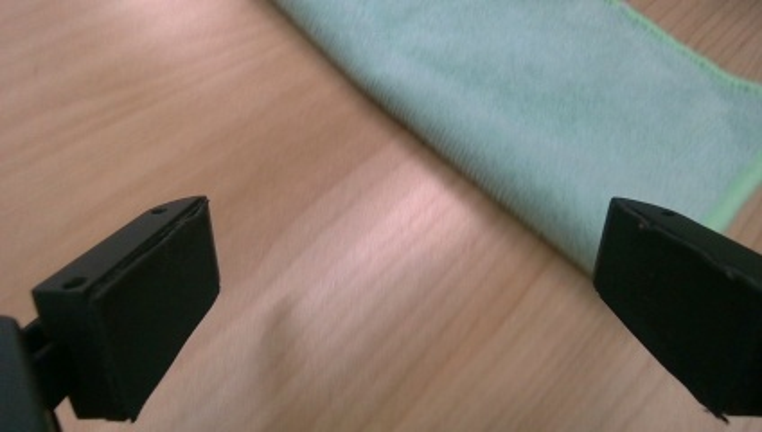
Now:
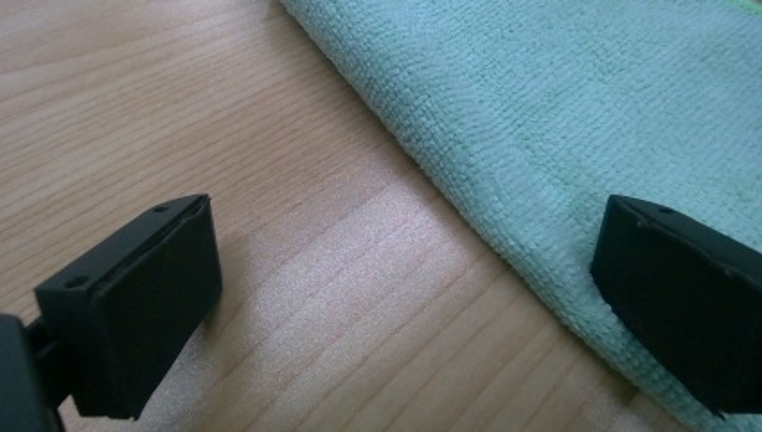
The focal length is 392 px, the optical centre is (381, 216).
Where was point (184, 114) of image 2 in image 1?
[215, 121]
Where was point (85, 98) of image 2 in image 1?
[141, 115]
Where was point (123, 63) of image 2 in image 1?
[166, 88]
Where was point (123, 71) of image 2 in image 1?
[166, 94]
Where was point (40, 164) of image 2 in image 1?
[116, 163]
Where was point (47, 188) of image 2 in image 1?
[124, 178]
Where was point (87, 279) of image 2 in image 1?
on the gripper
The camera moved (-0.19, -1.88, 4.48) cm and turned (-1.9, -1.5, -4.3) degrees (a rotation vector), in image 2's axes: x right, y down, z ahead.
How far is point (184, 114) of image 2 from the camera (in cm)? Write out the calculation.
Same point in image 1: (215, 121)
Lens distortion: small
Without the rotation = (215, 121) rotated by (1.9, 1.5, 4.3) degrees = (234, 96)
Disparity in x = 234 − 184 = 50 px
Pixels from centre = 234 − 381 = -147 px
Depth = (focal length × move right − pixels from centre × move ahead) ÷ disparity = (392 × (-0.19) − (-147) × 4.48) ÷ 50 = (-74.48 − (-658.56)) ÷ 50 = 584.08 ÷ 50 = 11.7 cm
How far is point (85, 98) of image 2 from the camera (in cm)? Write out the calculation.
Same point in image 1: (141, 115)
Lens distortion: small
Without the rotation = (141, 115) rotated by (1.9, 1.5, 4.3) degrees = (161, 85)
Disparity in x = 161 − 85 = 76 px
Pixels from centre = 161 − 381 = -220 px
Depth = (focal length × move right − pixels from centre × move ahead) ÷ disparity = (392 × (-0.19) − (-220) × 4.48) ÷ 76 = (-74.48 − (-985.6)) ÷ 76 = 911.12 ÷ 76 = 12.0 cm
